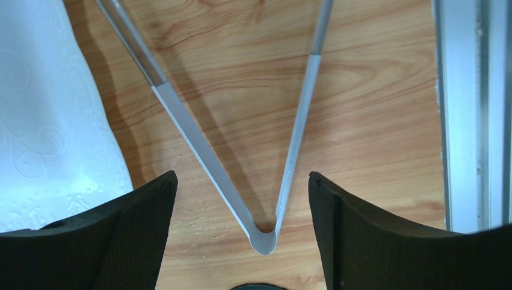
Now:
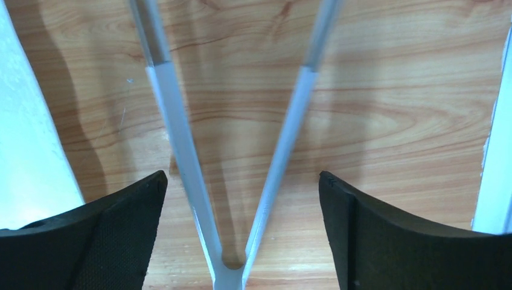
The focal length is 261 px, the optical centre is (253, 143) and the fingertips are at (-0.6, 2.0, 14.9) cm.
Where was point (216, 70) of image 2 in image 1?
[216, 52]
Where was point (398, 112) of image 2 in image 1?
[360, 66]
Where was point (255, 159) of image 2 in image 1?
[250, 120]
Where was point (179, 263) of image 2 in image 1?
[201, 220]
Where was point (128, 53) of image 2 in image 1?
[151, 47]
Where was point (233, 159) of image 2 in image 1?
[235, 122]
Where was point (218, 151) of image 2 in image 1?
[224, 117]
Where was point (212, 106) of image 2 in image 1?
[216, 80]
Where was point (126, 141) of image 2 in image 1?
[153, 116]
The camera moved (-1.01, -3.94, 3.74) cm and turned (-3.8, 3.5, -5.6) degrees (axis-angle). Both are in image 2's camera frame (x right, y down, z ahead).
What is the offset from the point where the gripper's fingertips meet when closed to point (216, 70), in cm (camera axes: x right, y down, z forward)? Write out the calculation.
Match in image 1: (216, 52)
Lens distortion: small
With the camera's turn undone = (216, 52) rotated by (3.8, -3.5, 5.6) degrees = (209, 27)
Shift in y = 27 - 70 = -43 px
Pixels from centre = 27 - 143 = -116 px
Depth = (focal length * move down - pixels from centre * move ahead) / shift = (261 * (-3.94) - (-116) * 3.74) / (-43) = (-1028.34 - (-433.84)) / (-43) = -594.5 / (-43) = 13.8 cm
Right of the camera = (x - centre x) * depth / focal length = (216 - 253) * 13.8 / 261 = -2.0 cm
Down from the camera = (y - centre y) * depth / focal length = (70 - 143) * 13.8 / 261 = -3.9 cm
Offset = (right, down, depth) - fingertips = (-2.0, -3.9, 13.8) - (-0.6, 2.0, 14.9) = (-1.4, -5.9, -1.1) cm
If I closed now, would that point be between the fingertips? no
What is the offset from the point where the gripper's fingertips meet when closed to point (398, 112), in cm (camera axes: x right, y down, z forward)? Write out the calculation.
Match in image 1: (360, 66)
Lens distortion: small
With the camera's turn undone = (360, 66) rotated by (3.8, -3.5, 5.6) degrees = (352, 59)
Shift in y = 59 - 112 = -53 px
Pixels from centre = 59 - 143 = -84 px
Depth = (focal length * move down - pixels from centre * move ahead) / shift = (261 * (-3.94) - (-84) * 3.74) / (-53) = (-1028.34 - (-314.16)) / (-53) = -714.18 / (-53) = 13.5 cm
Right of the camera = (x - centre x) * depth / focal length = (398 - 253) * 13.5 / 261 = 7.5 cm
Down from the camera = (y - centre y) * depth / focal length = (112 - 143) * 13.5 / 261 = -1.6 cm
Offset = (right, down, depth) - fingertips = (7.5, -1.6, 13.5) - (-0.6, 2.0, 14.9) = (8.1, -3.6, -1.4) cm
If I closed now, would that point be between the fingertips? no
